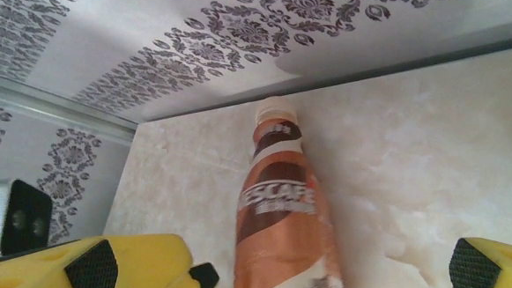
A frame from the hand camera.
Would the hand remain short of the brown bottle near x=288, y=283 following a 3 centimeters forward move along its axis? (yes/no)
yes
